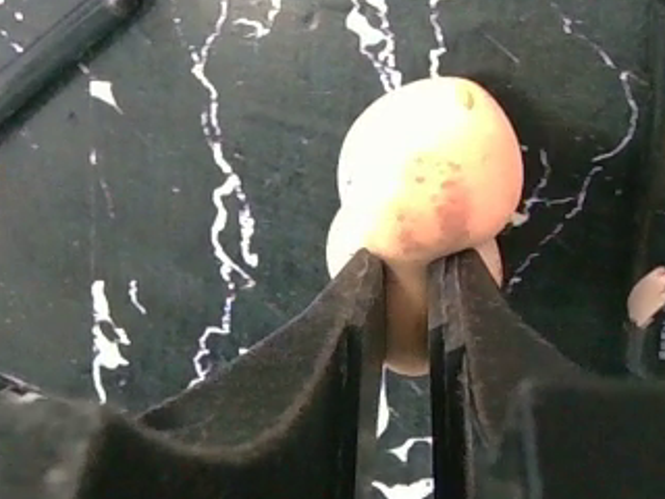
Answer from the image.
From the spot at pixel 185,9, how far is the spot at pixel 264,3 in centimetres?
2.0 cm
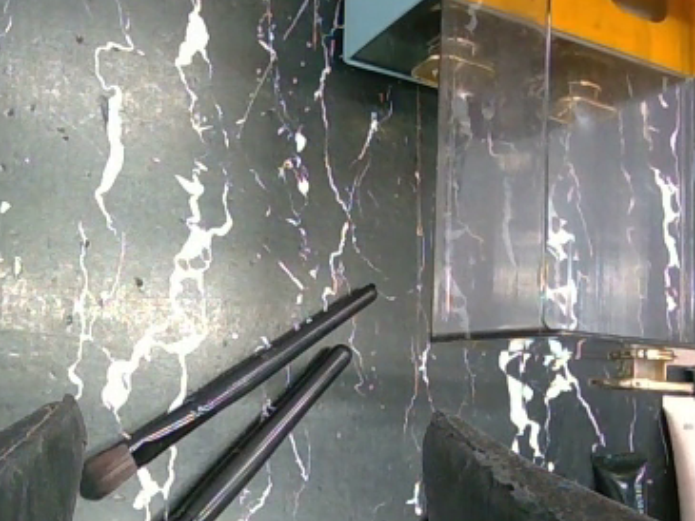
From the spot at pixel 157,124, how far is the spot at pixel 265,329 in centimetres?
10.4 cm
